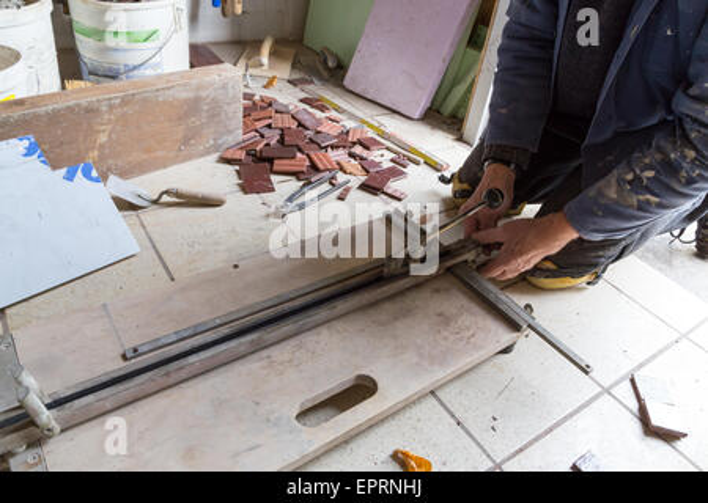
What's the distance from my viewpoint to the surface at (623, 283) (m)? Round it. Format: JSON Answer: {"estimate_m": 1.4}
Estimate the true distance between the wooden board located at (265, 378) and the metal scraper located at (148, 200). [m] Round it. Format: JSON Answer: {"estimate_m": 0.6}
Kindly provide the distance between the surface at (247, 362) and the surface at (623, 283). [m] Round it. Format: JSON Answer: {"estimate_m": 0.8}
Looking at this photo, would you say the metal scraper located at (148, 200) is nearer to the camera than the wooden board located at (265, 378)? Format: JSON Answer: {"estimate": false}
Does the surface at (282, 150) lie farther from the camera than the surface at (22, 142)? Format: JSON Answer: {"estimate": true}
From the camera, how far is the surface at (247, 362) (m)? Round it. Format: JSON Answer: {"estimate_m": 1.0}
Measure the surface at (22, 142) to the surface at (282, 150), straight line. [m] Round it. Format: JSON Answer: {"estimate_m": 0.6}
